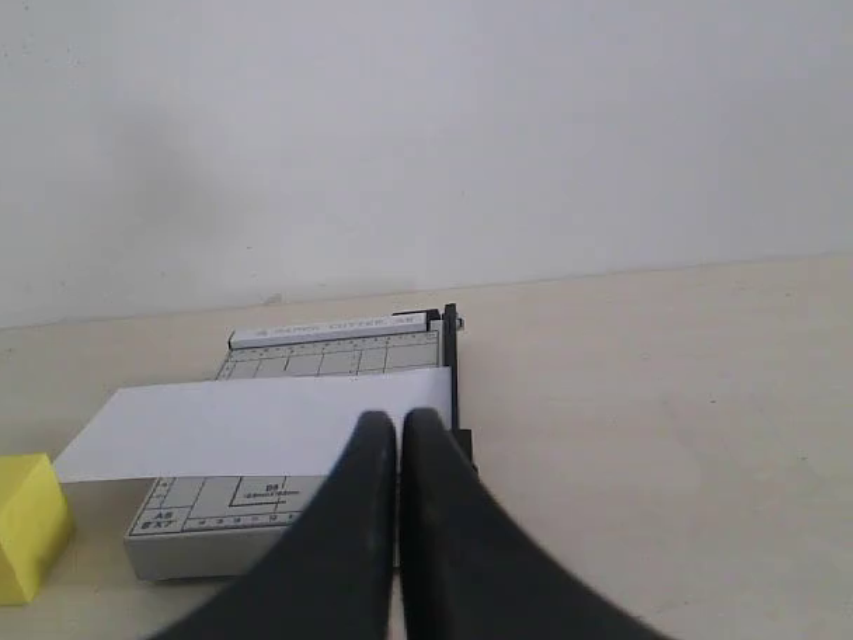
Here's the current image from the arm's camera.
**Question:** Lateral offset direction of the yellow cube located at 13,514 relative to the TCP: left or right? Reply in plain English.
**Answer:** Horizontally, the yellow cube located at 13,514 is offset from the gripper to the left.

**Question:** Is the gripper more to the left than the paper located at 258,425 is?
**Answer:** No.

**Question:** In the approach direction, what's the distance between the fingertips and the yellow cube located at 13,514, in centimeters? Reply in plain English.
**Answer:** Looking down the gripper's axis, the fingertips are behind the yellow cube located at 13,514 by 22.5 centimeters.

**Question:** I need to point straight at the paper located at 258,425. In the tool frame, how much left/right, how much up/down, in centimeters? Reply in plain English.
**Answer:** To center the paper located at 258,425 on the tool axis, the gripper moves 9.3 centimeters to the left and 18.8 centimeters down.

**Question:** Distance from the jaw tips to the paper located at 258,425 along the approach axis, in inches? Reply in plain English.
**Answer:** The gripper's remaining advance to be level with the paper located at 258,425 is 11.9 inches.

